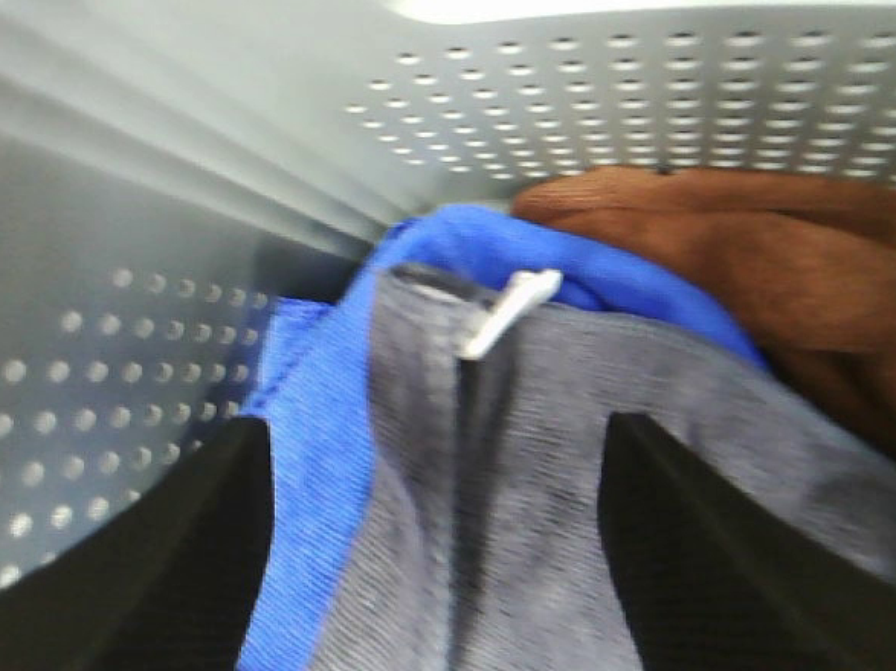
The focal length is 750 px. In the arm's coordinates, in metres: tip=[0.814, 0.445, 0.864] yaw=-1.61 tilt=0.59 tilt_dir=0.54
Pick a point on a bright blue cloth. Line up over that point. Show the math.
Bright blue cloth: pixel (315, 443)
Where the gripper would land: (499, 442)
Offset right in the image ≈ -0.044 m
Offset up in the image ≈ -0.002 m
Image right, in the arm's axes = (cos(yaw), sin(yaw)) = (cos(-1.61), sin(-1.61)) = (-0.039, -0.999)
Image up, in the arm's axes = (-sin(yaw), cos(yaw)) = (0.999, -0.039)
Move = offset right · image right + offset up · image up = -0.044 · (-0.039, -0.999) + (-0.002) · (0.999, -0.039) = (0.000, 0.044) m
Goal = tip + move = (0.814, 0.445) + (0.000, 0.044) = (0.814, 0.489) m
Distance to move = √(0.000² + 0.044²) = 0.044 m
Already lined up (within 0.02 m)? 0.044 ≥ 0.02, so no
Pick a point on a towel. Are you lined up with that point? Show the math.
Towel: pixel (528, 475)
Where the gripper would land: (499, 442)
Offset right in the image ≈ 0.005 m
Offset up in the image ≈ -0.007 m
Image right, in the arm's axes = (cos(yaw), sin(yaw)) = (cos(-1.61), sin(-1.61)) = (-0.039, -0.999)
Image up, in the arm's axes = (-sin(yaw), cos(yaw)) = (0.999, -0.039)
Move = offset right · image right + offset up · image up = 0.005 · (-0.039, -0.999) + (-0.007) · (0.999, -0.039) = (-0.007, -0.005) m
Goal = tip + move = (0.814, 0.445) + (-0.007, -0.005) = (0.807, 0.440) m
Distance to move = √((-0.007)² + (-0.005)²) = 0.009 m
Lined up (within 0.02 m)? 0.009 < 0.02, so yes
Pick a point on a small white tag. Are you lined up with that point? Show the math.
Small white tag: pixel (504, 308)
Where the gripper would land: (499, 442)
Offset right in the image ≈ 0.005 m
Offset up in the image ≈ 0.028 m
Image right, in the arm's axes = (cos(yaw), sin(yaw)) = (cos(-1.61), sin(-1.61)) = (-0.039, -0.999)
Image up, in the arm's axes = (-sin(yaw), cos(yaw)) = (0.999, -0.039)
Move = offset right · image right + offset up · image up = 0.005 · (-0.039, -0.999) + 0.028 · (0.999, -0.039) = (0.028, -0.006) m
Goal = tip + move = (0.814, 0.445) + (0.028, -0.006) = (0.842, 0.439) m
Distance to move = √(0.028² + (-0.006)²) = 0.029 m
Lined up (within 0.02 m)? 0.029 ≥ 0.02, so no
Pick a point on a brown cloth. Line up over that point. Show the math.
Brown cloth: pixel (773, 260)
Where the gripper would land: (499, 442)
Offset right in the image ≈ 0.058 m
Offset up in the image ≈ 0.043 m
Image right, in the arm's axes = (cos(yaw), sin(yaw)) = (cos(-1.61), sin(-1.61)) = (-0.039, -0.999)
Image up, in the arm's axes = (-sin(yaw), cos(yaw)) = (0.999, -0.039)
Move = offset right · image right + offset up · image up = 0.058 · (-0.039, -0.999) + 0.043 · (0.999, -0.039) = (0.041, -0.060) m
Goal = tip + move = (0.814, 0.445) + (0.041, -0.060) = (0.855, 0.385) m
Distance to move = √(0.041² + (-0.060)²) = 0.073 m
Already lined up (within 0.02 m)? 0.073 ≥ 0.02, so no
